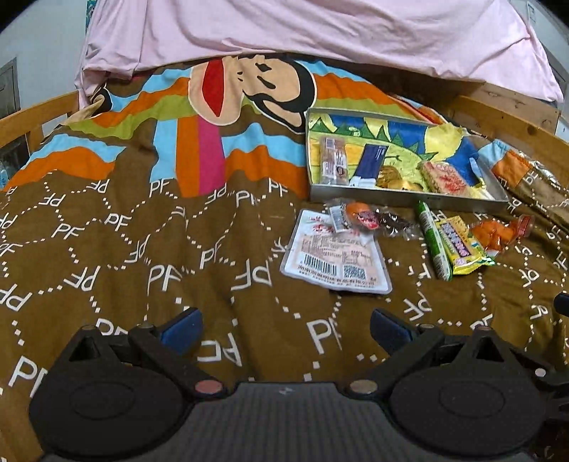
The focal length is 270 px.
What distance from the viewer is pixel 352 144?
0.459 m

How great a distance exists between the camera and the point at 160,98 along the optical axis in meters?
0.436

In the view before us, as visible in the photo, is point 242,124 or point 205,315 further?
point 242,124

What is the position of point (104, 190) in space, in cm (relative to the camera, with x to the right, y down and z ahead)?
(-24.1, -7.4, 28.0)

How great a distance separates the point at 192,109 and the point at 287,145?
0.200m

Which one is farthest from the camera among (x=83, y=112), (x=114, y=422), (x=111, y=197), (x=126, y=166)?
(x=83, y=112)

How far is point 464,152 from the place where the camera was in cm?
43.8

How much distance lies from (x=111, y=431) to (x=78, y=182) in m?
0.358

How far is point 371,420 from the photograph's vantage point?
0.047m

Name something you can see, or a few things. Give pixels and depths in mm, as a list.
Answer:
- yellow-green packet [462,245]: 268 mm
- white barcode pouch [336,257]: 256 mm
- metal tray [405,197]: 341 mm
- blue bar [370,160]: 414 mm
- small orange candy [357,209]: 303 mm
- pink sheet [320,32]: 508 mm

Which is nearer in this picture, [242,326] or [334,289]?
[242,326]

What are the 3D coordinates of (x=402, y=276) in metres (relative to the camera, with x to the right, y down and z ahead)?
(0.116, 0.030, 0.248)

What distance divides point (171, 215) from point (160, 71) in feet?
1.757

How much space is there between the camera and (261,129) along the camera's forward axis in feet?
1.282

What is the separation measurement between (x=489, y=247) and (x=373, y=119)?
0.358 m

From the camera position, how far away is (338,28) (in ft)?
1.638

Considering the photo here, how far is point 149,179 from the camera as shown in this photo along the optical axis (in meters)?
0.309

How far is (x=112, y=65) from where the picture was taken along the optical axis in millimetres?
461
